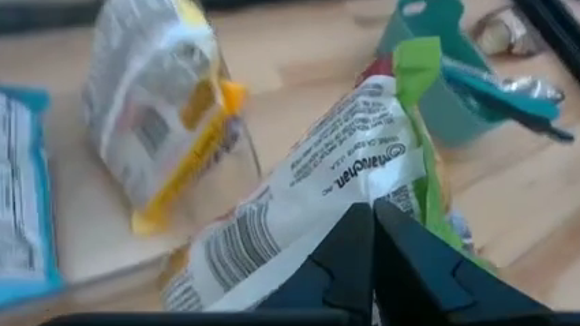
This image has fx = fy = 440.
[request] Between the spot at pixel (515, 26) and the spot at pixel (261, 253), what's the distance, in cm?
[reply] About 56.1cm
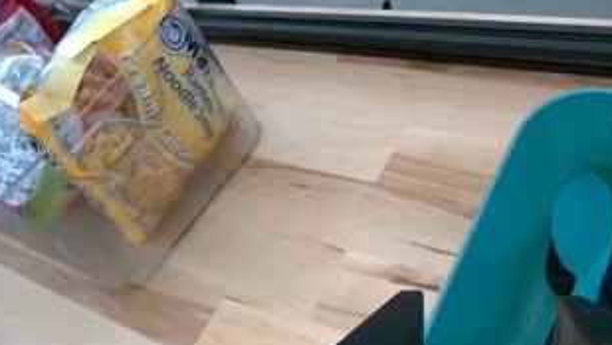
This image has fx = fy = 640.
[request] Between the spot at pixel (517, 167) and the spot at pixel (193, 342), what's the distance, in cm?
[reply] About 21.0cm
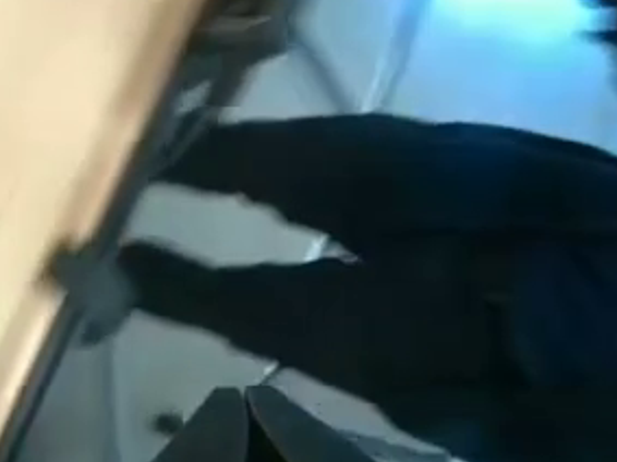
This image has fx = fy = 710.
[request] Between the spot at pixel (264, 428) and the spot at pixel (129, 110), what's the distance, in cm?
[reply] About 30.2cm
